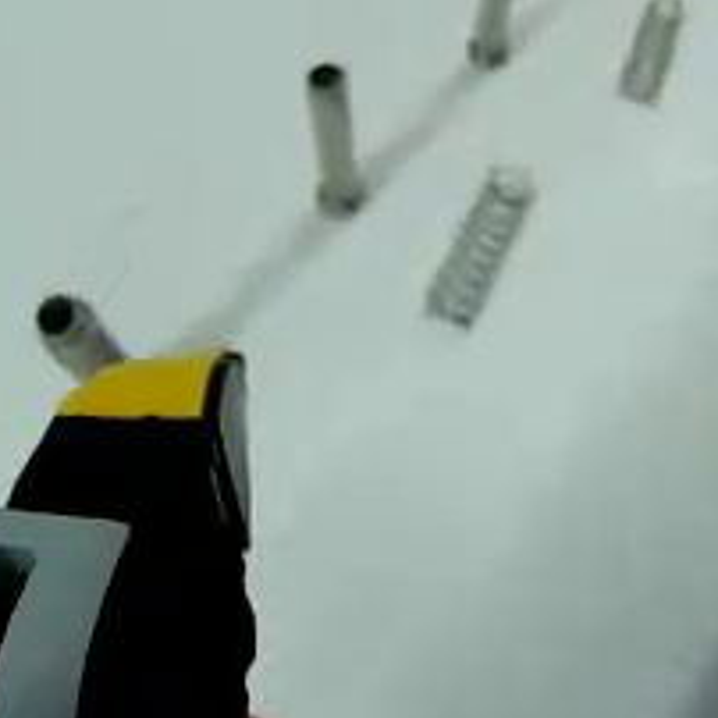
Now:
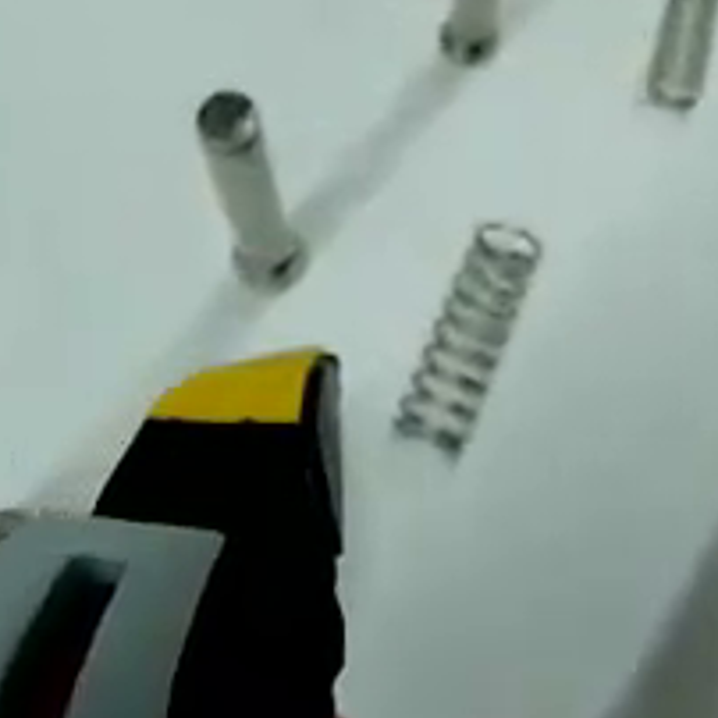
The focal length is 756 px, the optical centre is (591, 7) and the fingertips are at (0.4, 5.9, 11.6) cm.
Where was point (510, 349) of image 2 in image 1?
[507, 262]
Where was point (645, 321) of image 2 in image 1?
[609, 247]
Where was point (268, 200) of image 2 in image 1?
[346, 149]
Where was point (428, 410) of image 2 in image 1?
[446, 299]
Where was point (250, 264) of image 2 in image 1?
[327, 199]
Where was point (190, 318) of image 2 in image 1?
[276, 238]
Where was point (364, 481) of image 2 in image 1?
[391, 353]
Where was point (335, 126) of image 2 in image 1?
[388, 106]
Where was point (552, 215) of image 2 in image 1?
[545, 170]
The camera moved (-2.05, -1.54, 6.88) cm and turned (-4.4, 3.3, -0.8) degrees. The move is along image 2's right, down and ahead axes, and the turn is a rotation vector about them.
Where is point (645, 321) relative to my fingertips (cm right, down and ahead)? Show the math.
Match in image 1: (609, 247)
Lens distortion: noticeable, but triangulation still works here
With the camera's turn undone = (609, 247) rotated by (4.4, -3.3, 0.8) degrees = (563, 184)
Disparity in y = 184 - 321 = -137 px
Pixels from centre = 184 - 7 = 177 px
Depth = (focal length × move down - pixels from centre × move ahead) / disparity = (756 × (-1.54) - 177 × 6.88) / (-137) = (-1164.24 - 1217.76) / (-137) = -2382 / (-137) = 17.4 cm
Right of the camera ≈ 1.3 cm
Down from the camera ≈ 7.7 cm
Offset = (right, down, depth) - fingertips = (1.3, 7.7, 17.4) - (0.4, 5.9, 11.6) = (0.9, 1.8, 5.8) cm
Between the fingers? no
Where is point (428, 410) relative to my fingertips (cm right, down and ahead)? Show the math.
Match in image 1: (446, 299)
Lens distortion: too large to triangulate
Depth by eye ≈ 13.8 cm
Right of the camera ≈ -3.4 cm
Down from the camera ≈ 8.4 cm
Offset = (right, down, depth) - fingertips = (-3.4, 8.4, 13.8) - (0.4, 5.9, 11.6) = (-3.8, 2.5, 2.2) cm
Between the fingers? no
